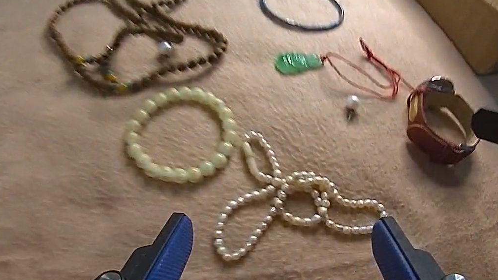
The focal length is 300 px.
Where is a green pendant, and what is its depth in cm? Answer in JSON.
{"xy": [287, 62], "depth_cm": 19.8}
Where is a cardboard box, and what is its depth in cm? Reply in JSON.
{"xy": [489, 19], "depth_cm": 20.1}
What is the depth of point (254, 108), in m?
0.177
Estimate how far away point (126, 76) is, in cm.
17.2
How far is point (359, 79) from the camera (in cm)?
20.3
